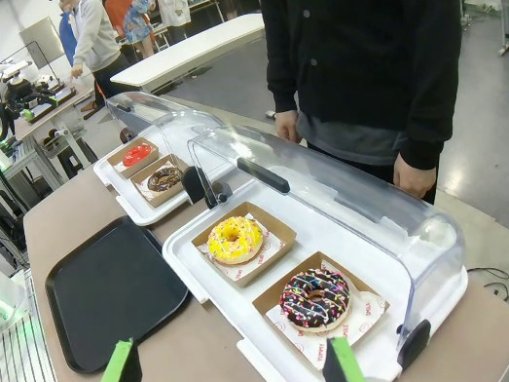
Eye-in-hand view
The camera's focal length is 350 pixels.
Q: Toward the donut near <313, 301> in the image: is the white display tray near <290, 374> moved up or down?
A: Up
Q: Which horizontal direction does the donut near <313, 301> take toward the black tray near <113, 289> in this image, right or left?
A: Left
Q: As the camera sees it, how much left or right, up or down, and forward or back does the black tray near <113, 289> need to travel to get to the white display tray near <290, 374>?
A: 295 millimetres right, 73 millimetres down and 237 millimetres back
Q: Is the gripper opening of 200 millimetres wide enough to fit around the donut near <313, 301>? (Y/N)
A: Y
